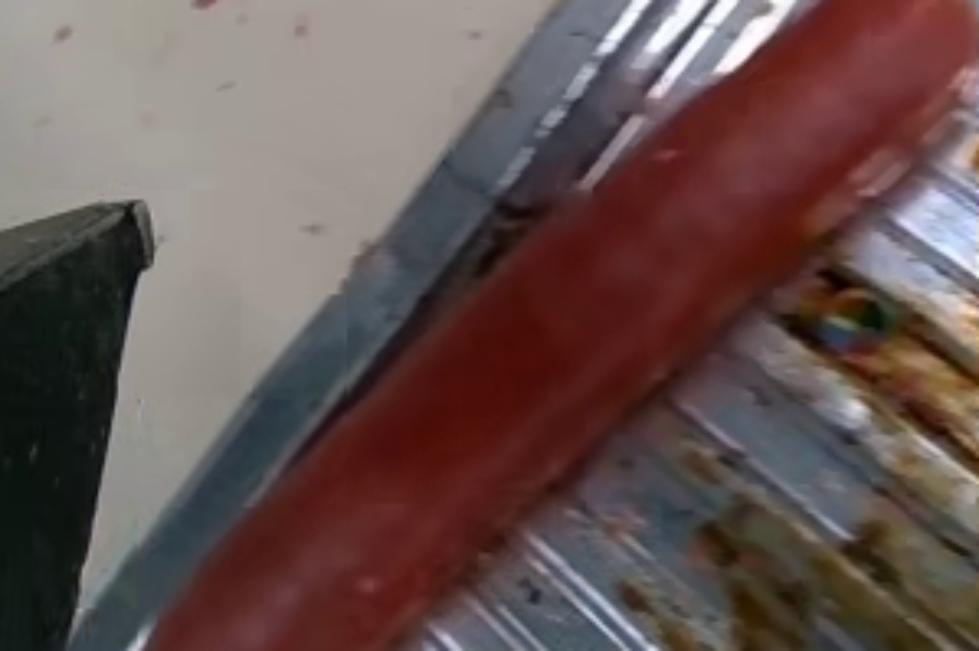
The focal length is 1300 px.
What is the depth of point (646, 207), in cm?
12.3
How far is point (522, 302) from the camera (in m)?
0.12
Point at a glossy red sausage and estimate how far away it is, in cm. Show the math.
Position in the image: (591, 335)
Opposite edges: (482, 280), (620, 428)
Size in pixels = sqrt((620 - 482)^2 + (428 - 280)^2) = 202 px
True size ≈ 2.0 cm
Distance = focal length * true size / size in pixels = 1300 * 2.0 / 202 = 12.9 cm
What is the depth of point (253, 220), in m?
0.16
